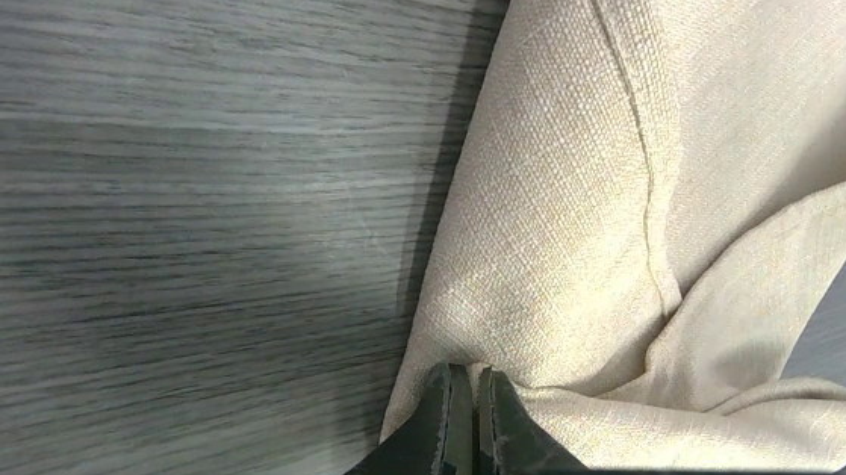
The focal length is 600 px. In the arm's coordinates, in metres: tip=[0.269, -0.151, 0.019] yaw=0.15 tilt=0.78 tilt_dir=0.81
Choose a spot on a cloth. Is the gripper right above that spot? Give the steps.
Cloth: at (704, 112)
Going straight down, the gripper lands at: (450, 363)
Gap right in the picture: about 0.095 m
Gap up in the picture: about 0.057 m
Picture right, in the arm's axes = (cos(yaw), sin(yaw)) = (cos(0.15), sin(0.15)) = (0.989, 0.149)
Picture up, in the arm's axes = (-sin(yaw), cos(yaw)) = (-0.149, 0.989)
Move = gap right * picture right + gap up * picture up = 0.095 * (0.989, 0.149) + 0.057 * (-0.149, 0.989) = (0.085, 0.071) m
Target = tip + move = (0.269, -0.151) + (0.085, 0.071) = (0.354, -0.080) m
Distance to move = sqrt(0.085^2 + 0.071^2) = 0.111 m
Lined up (within 0.02 m)? 0.111 >= 0.02, so no
